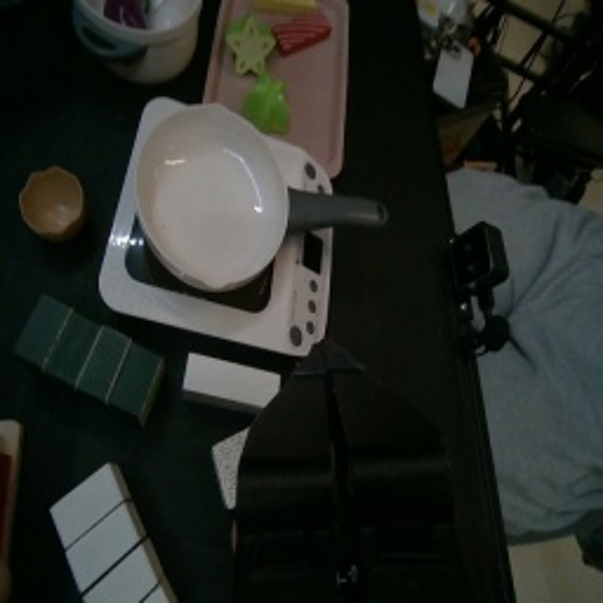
Question: Give the depth of the spot at pixel (144, 571) relative to the camera. Give it in mm. Roughly is fine. Just the number.
Answer: 219

Question: Can you measure the spot at pixel (71, 401) to the spot at pixel (116, 571), in mm? Roughly is fine. Just the number.
Answer: 95

Question: Is the spot at pixel (128, 540) more distant from the camera than 170 millimetres?
Answer: Yep

Question: What is the distance between the spot at pixel (74, 521) and the spot at pixel (144, 571), measured point to point, in mm? Roughly is fine. Just the number.
Answer: 47

Question: Out of the spot at pixel (71, 401) and the spot at pixel (74, 521), which one is the farther away?
Answer: spot at pixel (71, 401)

